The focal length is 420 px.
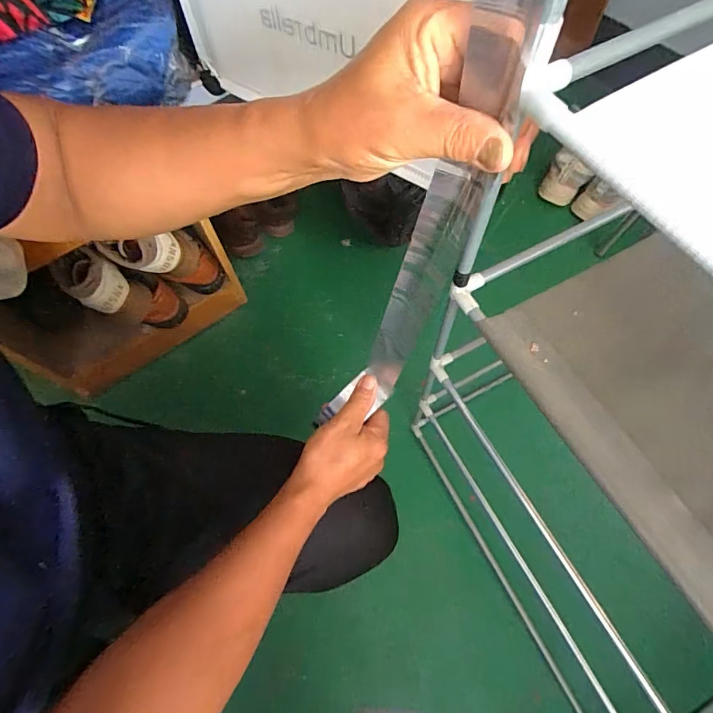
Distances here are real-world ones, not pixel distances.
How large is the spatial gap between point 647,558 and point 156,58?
3.155ft

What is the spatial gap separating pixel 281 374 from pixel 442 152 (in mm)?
717

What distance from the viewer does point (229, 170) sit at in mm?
285

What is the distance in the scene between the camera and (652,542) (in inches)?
10.28

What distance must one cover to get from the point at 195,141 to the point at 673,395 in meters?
0.384

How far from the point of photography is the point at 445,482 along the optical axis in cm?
79.8

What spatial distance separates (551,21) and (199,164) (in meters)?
0.220

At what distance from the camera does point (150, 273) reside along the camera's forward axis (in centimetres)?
77.6

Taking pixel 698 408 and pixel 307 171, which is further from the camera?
pixel 698 408

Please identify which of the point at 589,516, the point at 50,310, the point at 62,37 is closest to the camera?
the point at 62,37

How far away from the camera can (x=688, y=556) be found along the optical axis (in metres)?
0.256

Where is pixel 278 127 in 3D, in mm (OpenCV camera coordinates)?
(-47, -138, 255)

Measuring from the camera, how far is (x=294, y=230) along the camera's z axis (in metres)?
1.054

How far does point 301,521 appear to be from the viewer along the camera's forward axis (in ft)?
1.205

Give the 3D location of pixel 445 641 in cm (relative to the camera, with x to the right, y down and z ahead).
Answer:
(14.6, 47.1, 70.0)

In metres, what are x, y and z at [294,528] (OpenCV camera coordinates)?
(-0.053, 0.147, 0.362)

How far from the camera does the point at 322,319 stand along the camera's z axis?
951 mm

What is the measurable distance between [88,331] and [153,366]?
0.463 feet

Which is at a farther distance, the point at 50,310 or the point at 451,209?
the point at 50,310

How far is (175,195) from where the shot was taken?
0.305 meters

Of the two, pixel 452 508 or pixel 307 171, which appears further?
pixel 452 508

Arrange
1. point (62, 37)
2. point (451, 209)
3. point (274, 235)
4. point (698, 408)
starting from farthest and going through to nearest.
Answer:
1. point (274, 235)
2. point (62, 37)
3. point (698, 408)
4. point (451, 209)

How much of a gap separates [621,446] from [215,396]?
75.9 centimetres
